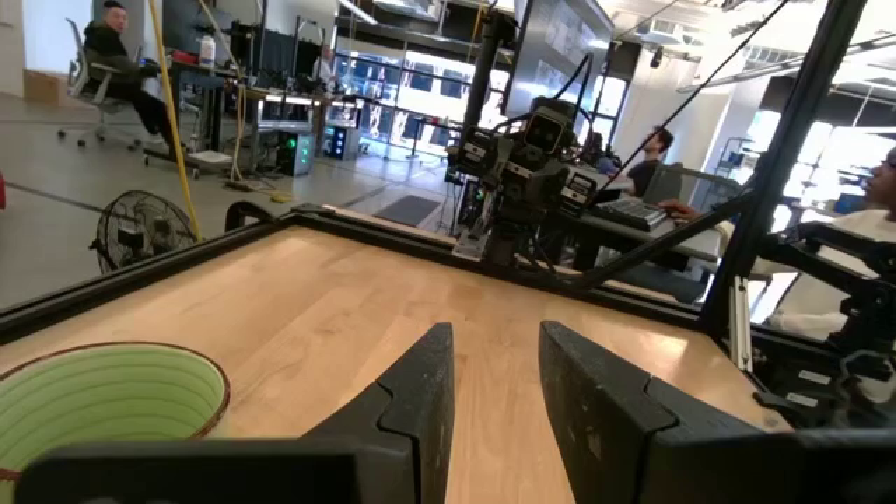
Question: How big is the sideways gap from the hand to the pale green cup at (107, 391), and which way? Use a full sentence.
Answer: Centering the tool tip on the pale green cup at (107, 391) calls for a sideways translation of 0.175m left.

Question: tcp to the pale green cup at (107, 391) along the approach axis, how far
Use a full sentence.
Answer: Depth-wise, along the approach, the pale green cup at (107, 391) lies in front of the fingers by 0.082m.

Question: How much higher or lower than the tool line is the pale green cup at (107, 391), as seen by the wrist camera? Use a full sentence.
Answer: The up/down offset of the pale green cup at (107, 391) from the tool axis, in the tool frame, is 0.078m down.

